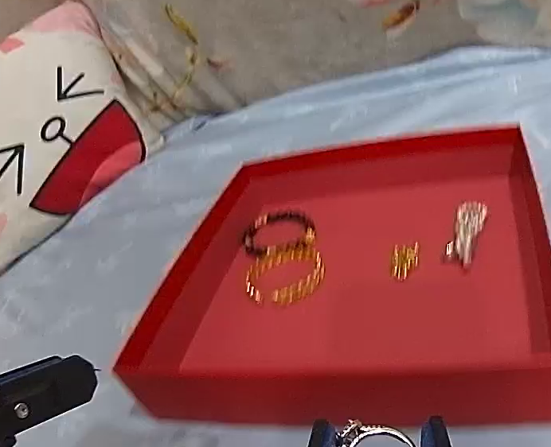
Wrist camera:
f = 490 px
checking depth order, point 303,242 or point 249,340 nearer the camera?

point 249,340

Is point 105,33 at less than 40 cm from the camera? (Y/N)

N

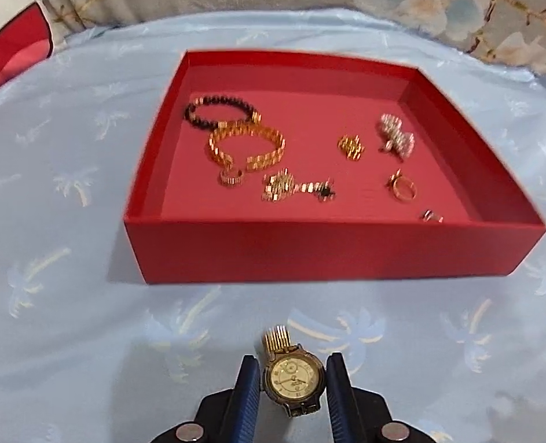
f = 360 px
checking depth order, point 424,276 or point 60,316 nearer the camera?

point 60,316

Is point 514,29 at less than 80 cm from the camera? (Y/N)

Y

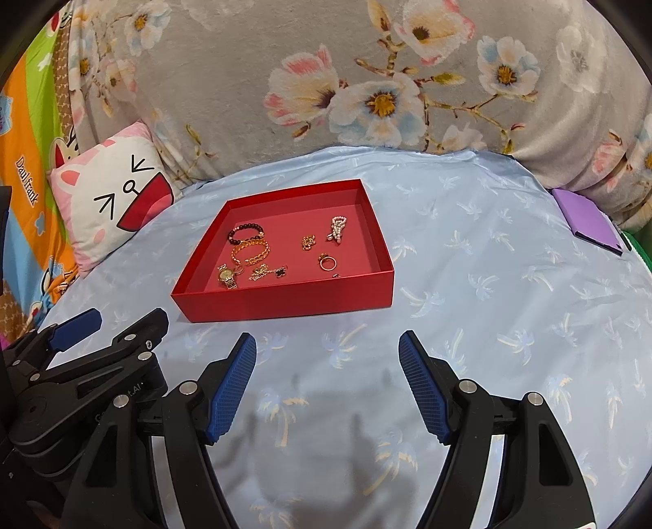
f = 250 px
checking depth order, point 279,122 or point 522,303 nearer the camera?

point 522,303

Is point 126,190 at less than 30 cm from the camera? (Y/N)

N

